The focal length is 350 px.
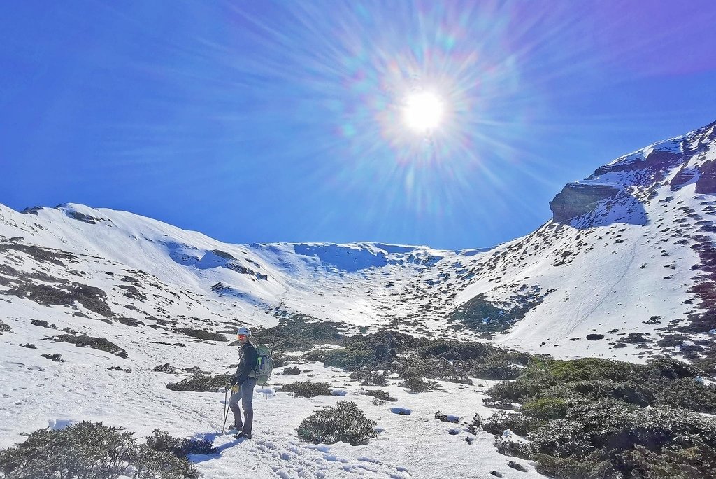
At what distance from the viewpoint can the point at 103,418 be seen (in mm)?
7910

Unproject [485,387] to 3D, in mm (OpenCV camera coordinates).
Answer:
(5418, 6279, 14969)

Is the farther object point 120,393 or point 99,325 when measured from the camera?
point 99,325

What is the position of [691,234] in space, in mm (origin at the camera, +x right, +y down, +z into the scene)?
(46898, -738, 49625)

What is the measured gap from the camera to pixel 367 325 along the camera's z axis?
5622cm

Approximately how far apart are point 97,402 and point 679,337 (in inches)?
1316

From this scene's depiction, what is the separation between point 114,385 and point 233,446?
750cm

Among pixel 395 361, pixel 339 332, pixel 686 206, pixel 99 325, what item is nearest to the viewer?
pixel 395 361

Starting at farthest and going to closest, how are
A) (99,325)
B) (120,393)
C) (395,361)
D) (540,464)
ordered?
(99,325)
(395,361)
(120,393)
(540,464)

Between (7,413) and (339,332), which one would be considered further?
(339,332)

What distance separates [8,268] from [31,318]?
20903 mm

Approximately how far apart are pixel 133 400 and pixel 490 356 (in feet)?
65.7

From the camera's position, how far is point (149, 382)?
1358 centimetres

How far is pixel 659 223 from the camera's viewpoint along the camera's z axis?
194ft

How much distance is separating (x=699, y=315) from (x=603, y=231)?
143ft

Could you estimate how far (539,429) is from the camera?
7785 millimetres

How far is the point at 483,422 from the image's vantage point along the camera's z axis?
888cm

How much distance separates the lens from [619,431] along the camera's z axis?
6602 mm

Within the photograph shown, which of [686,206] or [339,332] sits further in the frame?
[686,206]

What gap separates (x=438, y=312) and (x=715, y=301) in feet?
140

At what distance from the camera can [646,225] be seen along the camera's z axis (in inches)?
2378

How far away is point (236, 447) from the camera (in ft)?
23.1

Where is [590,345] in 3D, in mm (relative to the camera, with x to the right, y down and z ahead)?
(18578, 8465, 28172)
